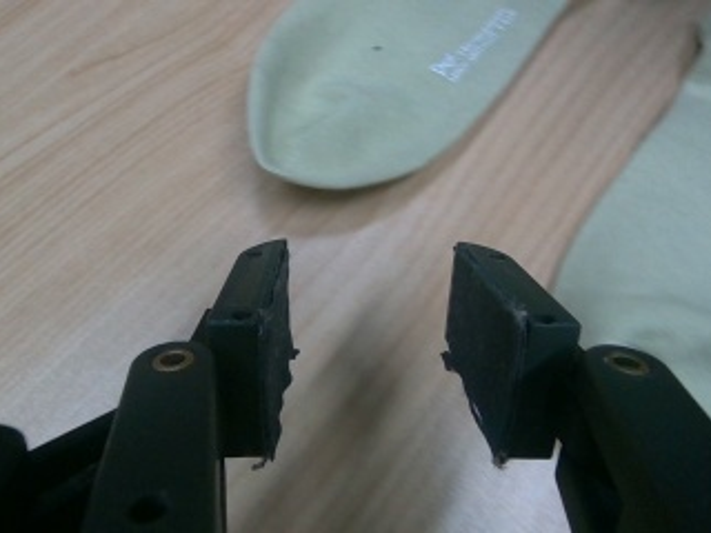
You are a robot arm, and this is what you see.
Length of the straight line joining point (154, 192) and point (343, 136)?
a. 109 millimetres b. 63 millimetres c. 36 millimetres

b. 63 millimetres

How far apart are point (223, 276) and point (52, 32) in real space, point to point?
a. 70 millimetres b. 123 millimetres c. 218 millimetres

b. 123 millimetres

Of point (52, 32) and point (154, 192), which lies nearer to the camera?
a. point (154, 192) b. point (52, 32)

a. point (154, 192)

Is point (223, 276) farther from the camera than point (527, 63)?
a. Yes b. No

b. No

How far is point (374, 280) located from point (527, 63)?
a. 48 millimetres b. 103 millimetres

b. 103 millimetres

At what distance from the camera does point (343, 136) appear?
a. 542 millimetres b. 293 millimetres c. 159 millimetres d. 1002 millimetres

c. 159 millimetres

